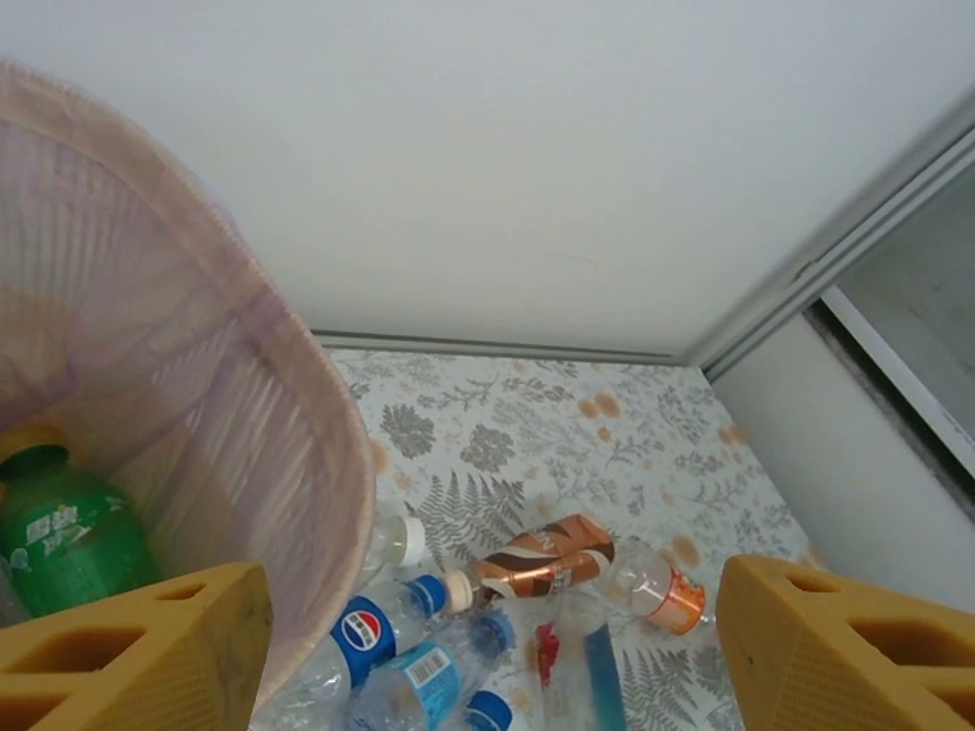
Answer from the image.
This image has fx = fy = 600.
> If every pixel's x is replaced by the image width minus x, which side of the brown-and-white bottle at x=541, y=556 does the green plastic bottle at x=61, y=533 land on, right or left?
Right
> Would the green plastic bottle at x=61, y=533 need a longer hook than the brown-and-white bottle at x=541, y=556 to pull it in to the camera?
No
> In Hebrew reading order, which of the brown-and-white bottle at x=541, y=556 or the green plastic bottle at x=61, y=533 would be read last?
The green plastic bottle
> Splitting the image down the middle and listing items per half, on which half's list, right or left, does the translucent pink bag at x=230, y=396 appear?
Left
